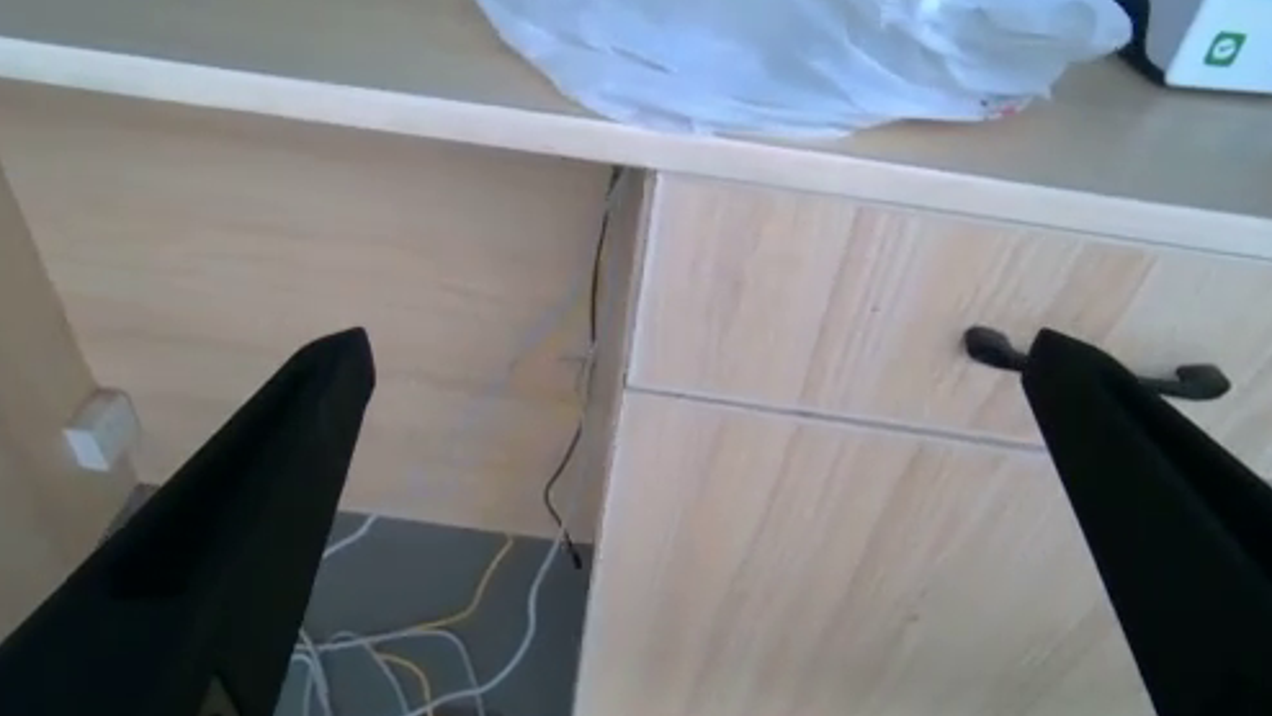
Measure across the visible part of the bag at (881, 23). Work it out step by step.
Physical size ~ 27.4 cm
Endpoints: (493, 23), (1129, 23)
Size in the image = 1129 - 493 = 636 px
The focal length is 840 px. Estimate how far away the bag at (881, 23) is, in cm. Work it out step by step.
Depth = focal length * physical size / size in the image = 840 * 27.4 / 636 = 36.2 cm
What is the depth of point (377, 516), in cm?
136.3
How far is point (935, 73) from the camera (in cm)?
33.0
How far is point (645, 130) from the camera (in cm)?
36.7
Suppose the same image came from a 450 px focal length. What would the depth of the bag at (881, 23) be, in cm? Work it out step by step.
Depth = focal length * physical size / size in the image = 450 * 27.4 / 636 = 19.4 cm
